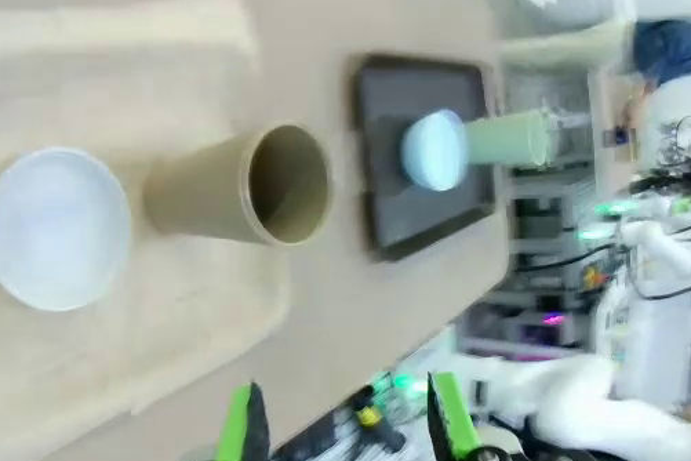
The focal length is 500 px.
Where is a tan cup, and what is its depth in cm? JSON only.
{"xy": [222, 204], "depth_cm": 32.2}
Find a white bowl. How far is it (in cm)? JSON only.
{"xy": [57, 224], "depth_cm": 32.5}
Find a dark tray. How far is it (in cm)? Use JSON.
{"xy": [397, 90], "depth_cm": 71.4}
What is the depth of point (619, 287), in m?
2.615
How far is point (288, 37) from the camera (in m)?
0.542
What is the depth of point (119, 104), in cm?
37.8
